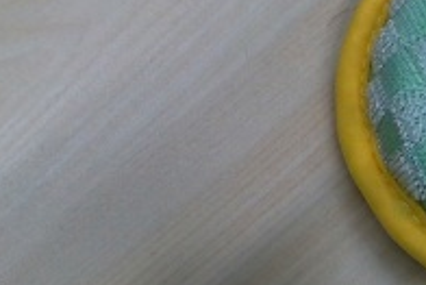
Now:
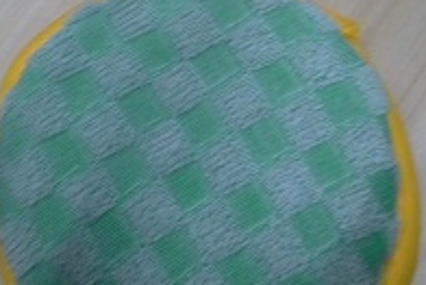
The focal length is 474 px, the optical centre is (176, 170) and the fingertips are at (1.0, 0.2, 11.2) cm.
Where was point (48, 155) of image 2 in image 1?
out of view
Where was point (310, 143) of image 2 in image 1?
out of view
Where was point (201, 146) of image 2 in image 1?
out of view
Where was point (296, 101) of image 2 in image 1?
out of view
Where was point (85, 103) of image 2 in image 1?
out of view
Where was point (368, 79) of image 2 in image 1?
out of view
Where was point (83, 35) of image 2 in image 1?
out of view
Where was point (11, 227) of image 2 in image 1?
[417, 97]
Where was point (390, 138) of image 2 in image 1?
out of view
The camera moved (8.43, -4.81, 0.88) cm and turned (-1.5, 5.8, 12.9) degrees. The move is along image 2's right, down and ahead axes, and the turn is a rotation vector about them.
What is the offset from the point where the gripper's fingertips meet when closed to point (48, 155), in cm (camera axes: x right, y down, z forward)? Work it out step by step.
Match in image 1: out of view, so can't triangulate
Depth by eye ≈ 11.9 cm
Right of the camera = (x - centre x) · depth / focal length = (48 - 176) · 11.9 / 474 = -3.2 cm
Down from the camera = (y - centre y) · depth / focal length = (155 - 170) · 11.9 / 474 = -0.4 cm
Offset = (right, down, depth) - fingertips = (-3.2, -0.4, 11.9) - (1.0, 0.2, 11.2) = (-4.2, -0.6, 0.7) cm
Between the fingers? maybe
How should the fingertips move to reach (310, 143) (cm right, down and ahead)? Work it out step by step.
Match in image 1: out of view, so can't triangulate
Depth by eye ≈ 11.7 cm
Right of the camera = (x - centre x) · depth / focal length = (310 - 176) · 11.7 / 474 = 3.3 cm
Down from the camera = (y - centre y) · depth / focal length = (143 - 170) · 11.7 / 474 = -0.7 cm
Offset = (right, down, depth) - fingertips = (3.3, -0.7, 11.7) - (1.0, 0.2, 11.2) = (2.3, -0.9, 0.5) cm
Between the fingers? maybe
